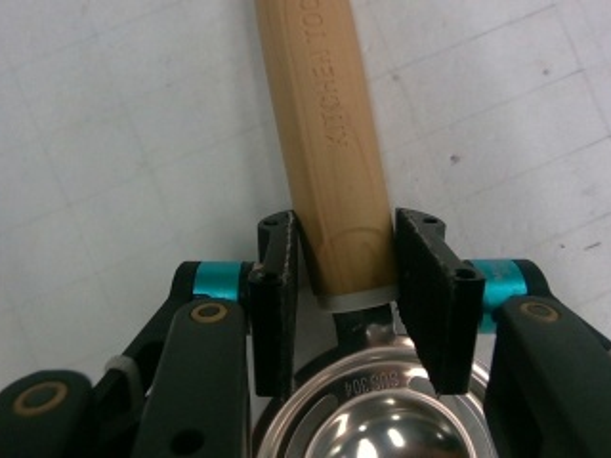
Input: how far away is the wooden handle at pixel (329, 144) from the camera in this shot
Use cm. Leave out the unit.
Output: 8.4
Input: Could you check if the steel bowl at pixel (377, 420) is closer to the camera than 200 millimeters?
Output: yes
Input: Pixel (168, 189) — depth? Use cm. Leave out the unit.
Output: 11.0
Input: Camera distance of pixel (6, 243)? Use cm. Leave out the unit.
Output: 10.9
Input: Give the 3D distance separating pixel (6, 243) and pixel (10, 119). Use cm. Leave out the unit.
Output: 3.3
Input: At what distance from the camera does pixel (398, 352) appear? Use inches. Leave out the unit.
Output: 3.5
